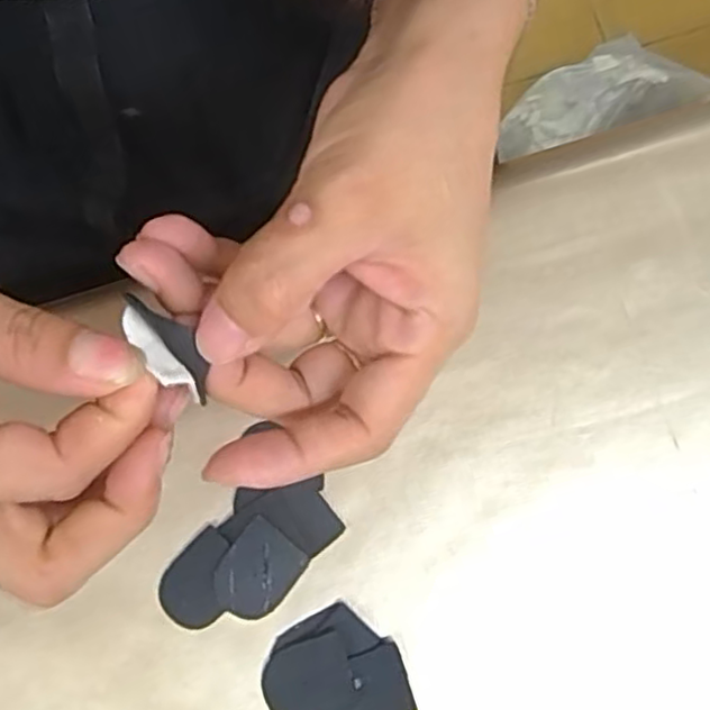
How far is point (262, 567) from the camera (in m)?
0.28
